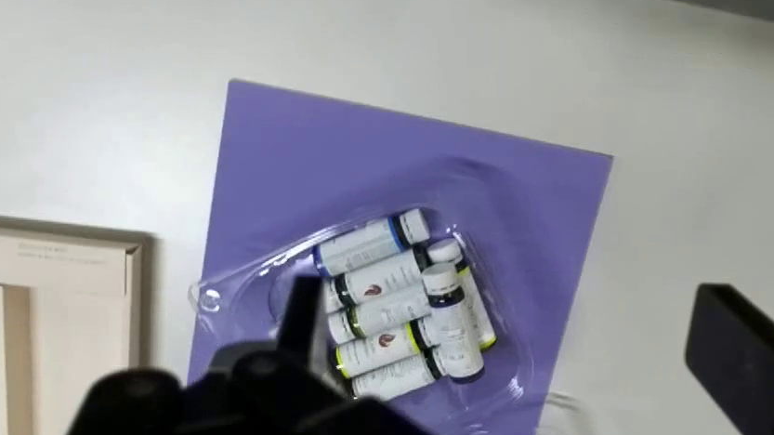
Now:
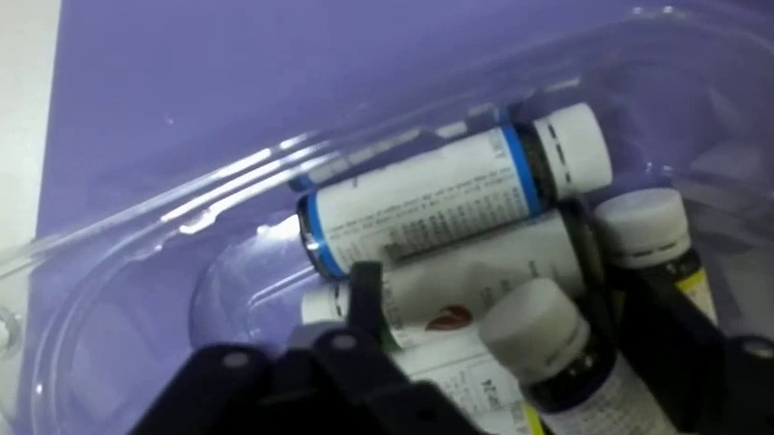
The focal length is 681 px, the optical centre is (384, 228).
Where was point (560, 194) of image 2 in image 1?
[410, 242]
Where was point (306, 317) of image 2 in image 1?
hidden
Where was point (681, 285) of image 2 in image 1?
[459, 274]
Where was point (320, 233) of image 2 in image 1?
[321, 261]
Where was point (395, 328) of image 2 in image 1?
[352, 295]
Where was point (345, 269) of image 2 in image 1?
[332, 274]
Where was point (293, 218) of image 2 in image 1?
[310, 255]
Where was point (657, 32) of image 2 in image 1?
[447, 177]
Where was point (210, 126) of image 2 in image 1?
[275, 219]
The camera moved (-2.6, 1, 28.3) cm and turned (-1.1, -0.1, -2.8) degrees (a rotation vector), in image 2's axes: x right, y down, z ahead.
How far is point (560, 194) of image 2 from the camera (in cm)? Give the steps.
Match in image 1: (410, 242)
Lens distortion: small
Without the rotation = (410, 242) rotated by (1.1, 0.1, 2.8) degrees = (411, 230)
Parallax in x = 411 − 560 = -149 px
Pixels from centre = 411 − 384 = 27 px
Depth = (focal length × move right − pixels from centre × move ahead) / parallax = (681 × (-2.6) − 27 × 28.3) / (-149) = (-1770.6 − 764.1) / (-149) = -2534.7 / (-149) = 17.0 cm
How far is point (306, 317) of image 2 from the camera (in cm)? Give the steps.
Match in image 1: hidden, so can't triangulate
Depth by eye ≈ 18.3 cm
